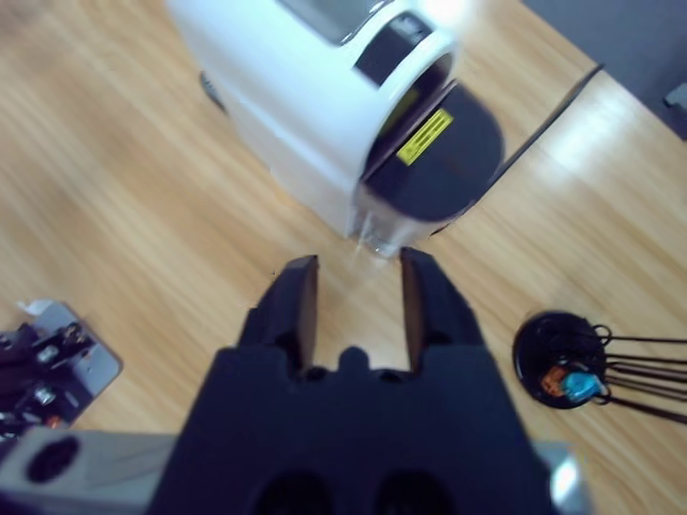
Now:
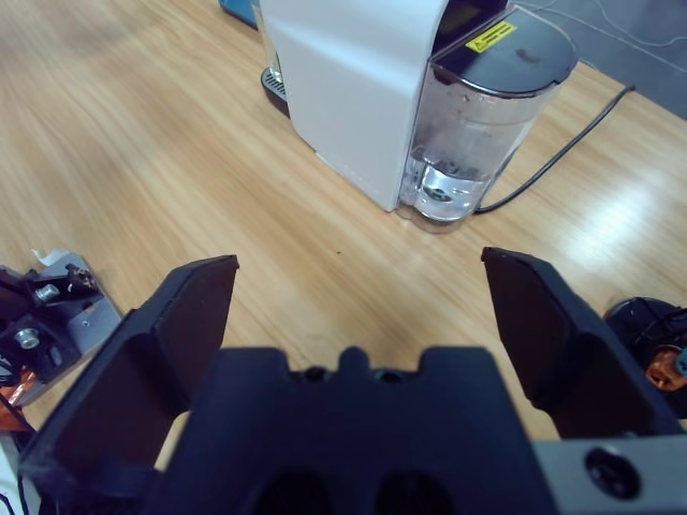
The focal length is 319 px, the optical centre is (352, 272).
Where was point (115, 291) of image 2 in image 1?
[104, 334]
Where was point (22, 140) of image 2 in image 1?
out of view
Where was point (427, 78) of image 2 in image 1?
[360, 190]
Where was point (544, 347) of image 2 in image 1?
on the gripper
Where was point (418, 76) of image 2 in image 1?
[352, 185]
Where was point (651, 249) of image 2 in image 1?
[573, 261]
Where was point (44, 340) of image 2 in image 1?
[58, 393]
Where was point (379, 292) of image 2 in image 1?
[337, 318]
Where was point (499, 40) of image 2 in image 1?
[432, 141]
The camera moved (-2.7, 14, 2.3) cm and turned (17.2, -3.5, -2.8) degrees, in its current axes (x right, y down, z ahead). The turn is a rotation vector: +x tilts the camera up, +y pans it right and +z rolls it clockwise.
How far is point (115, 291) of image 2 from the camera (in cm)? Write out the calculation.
In image 1: (104, 334)
Lens distortion: small
Corrected for the turn = (104, 334) rotated by (-17.2, 3.5, 2.8) degrees = (105, 424)
Parallax in y = 424 - 291 = 133 px
Pixels from centre = 424 - 272 = 152 px
Depth = (focal length * move down - pixels from centre * move ahead) / parallax = (319 * 14 - 152 * 2.3) / 133 = (4466 - 349.6) / 133 = 4116.4 / 133 = 31.0 cm
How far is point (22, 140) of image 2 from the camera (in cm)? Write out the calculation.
In image 1: out of view, so can't triangulate
Depth by eye ~ 40.1 cm
